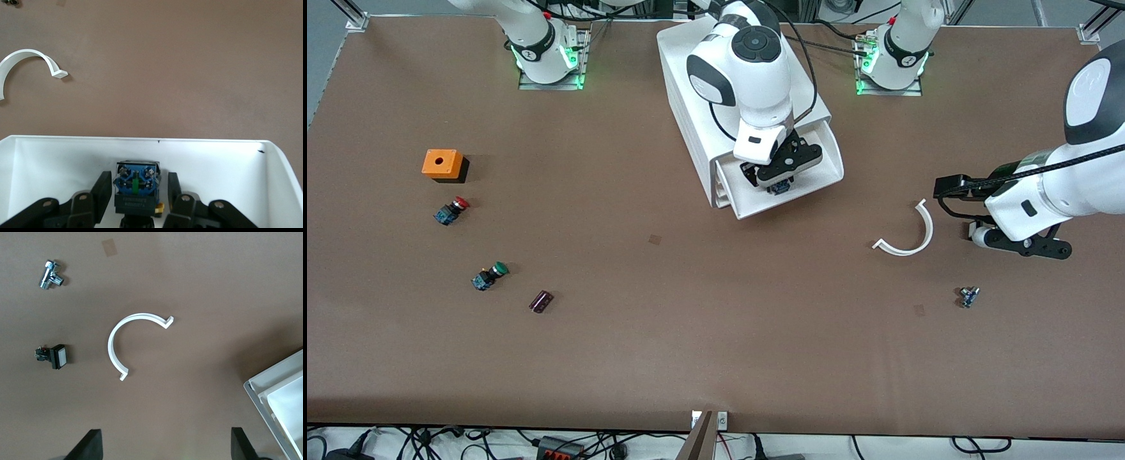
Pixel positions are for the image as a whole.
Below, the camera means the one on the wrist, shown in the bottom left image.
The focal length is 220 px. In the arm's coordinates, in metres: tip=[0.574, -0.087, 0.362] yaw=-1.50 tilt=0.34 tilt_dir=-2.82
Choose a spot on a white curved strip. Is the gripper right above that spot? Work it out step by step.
White curved strip: pixel (113, 338)
Going straight down, the gripper lands at: (162, 311)
Gap right in the picture ≈ -0.117 m
Gap up in the picture ≈ -0.057 m
Picture right, in the arm's axes = (cos(yaw), sin(yaw)) = (cos(-1.50), sin(-1.50)) = (0.071, -0.997)
Picture up, in the arm's axes = (-sin(yaw), cos(yaw)) = (0.997, 0.071)
Move = gap right × picture right + gap up × picture up = -0.117 × (0.071, -0.997) + (-0.057) × (0.997, 0.071) = (-0.065, 0.113) m
Goal = tip + move = (0.574, -0.087) + (-0.065, 0.113) = (0.509, 0.026) m
Length of the move = √((-0.065)² + 0.113²) = 0.130 m
Lined up (within 0.02 m)? 0.130 ≥ 0.02, so no
